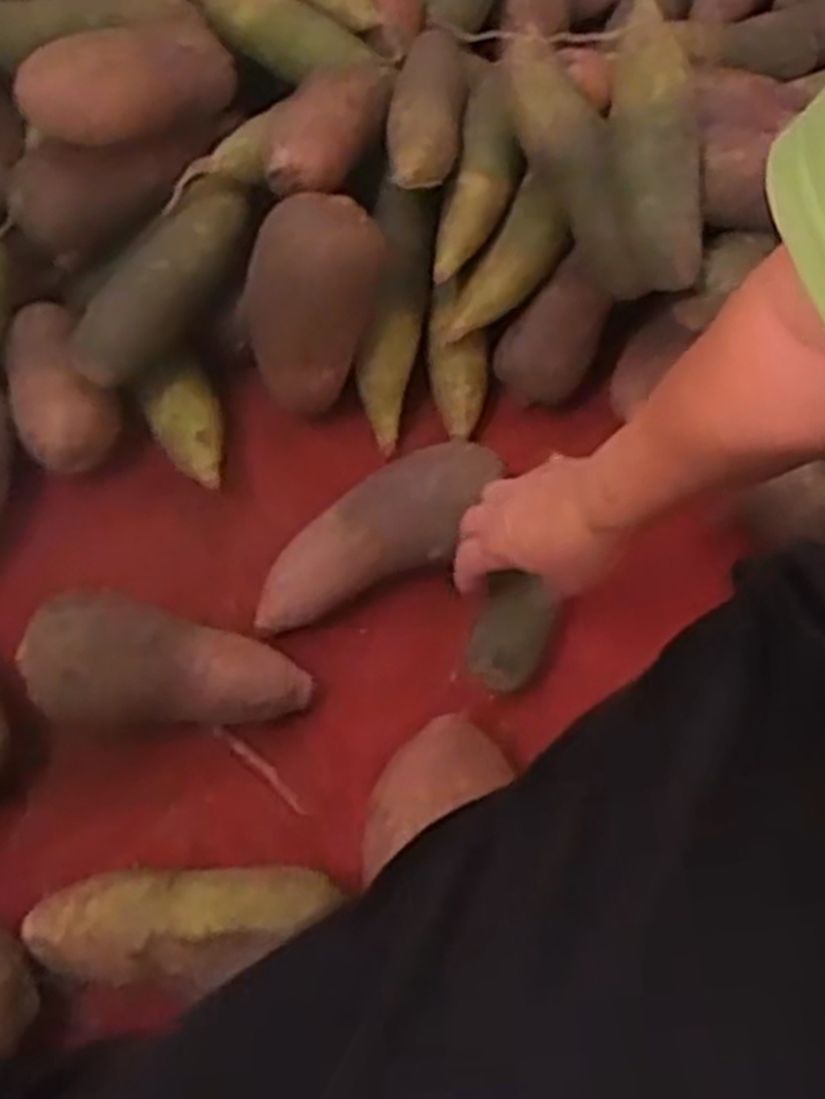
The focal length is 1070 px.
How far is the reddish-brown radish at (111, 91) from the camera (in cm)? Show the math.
Endpoints: (16, 105), (235, 66)
Actual size ≈ 16.0 cm
Apparent size = √((235 - 16)² + (105 - 66)²) = 222 px
Distance from the camera = focal length · actual size / apparent size = 1070 · 16.0 / 222 = 77.1 cm
